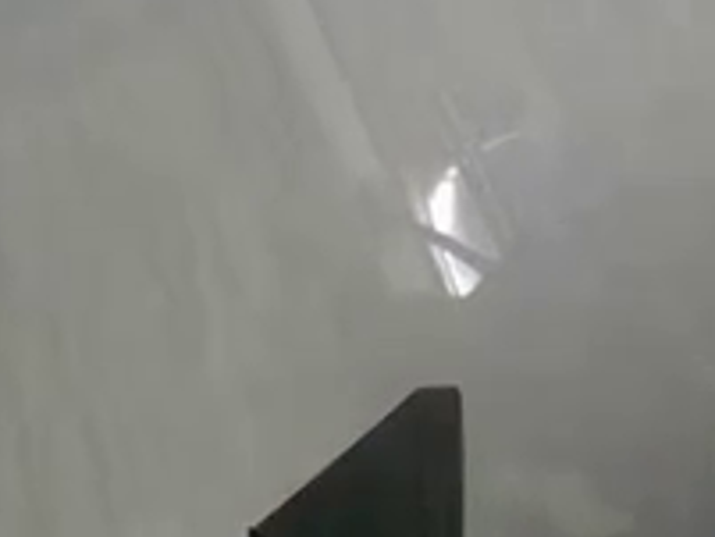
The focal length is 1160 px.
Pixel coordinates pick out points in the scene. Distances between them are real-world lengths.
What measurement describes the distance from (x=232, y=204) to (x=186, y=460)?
0.157 ft

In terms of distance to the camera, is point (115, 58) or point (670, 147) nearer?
point (670, 147)

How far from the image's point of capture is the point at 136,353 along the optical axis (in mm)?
223

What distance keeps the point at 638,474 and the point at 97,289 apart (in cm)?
10.5

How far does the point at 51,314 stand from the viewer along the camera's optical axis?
0.227 metres

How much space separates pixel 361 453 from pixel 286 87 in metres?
0.133

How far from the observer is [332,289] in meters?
0.213

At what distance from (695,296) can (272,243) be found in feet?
0.252

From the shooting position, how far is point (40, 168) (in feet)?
0.743

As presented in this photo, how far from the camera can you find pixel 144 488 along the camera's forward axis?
0.223 m

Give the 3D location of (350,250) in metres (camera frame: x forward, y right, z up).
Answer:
(0.212, -0.001, 0.003)

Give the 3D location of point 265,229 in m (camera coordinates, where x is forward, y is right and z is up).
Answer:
(0.216, -0.016, 0.007)

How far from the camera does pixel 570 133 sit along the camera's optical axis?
0.664 feet

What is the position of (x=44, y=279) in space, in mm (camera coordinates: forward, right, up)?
(227, -57, -2)

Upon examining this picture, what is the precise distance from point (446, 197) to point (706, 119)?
0.048 meters

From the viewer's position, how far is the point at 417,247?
20.9 cm

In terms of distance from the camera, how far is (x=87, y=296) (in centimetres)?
22.5

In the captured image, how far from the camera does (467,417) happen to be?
0.208 metres

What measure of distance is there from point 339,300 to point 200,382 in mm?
30
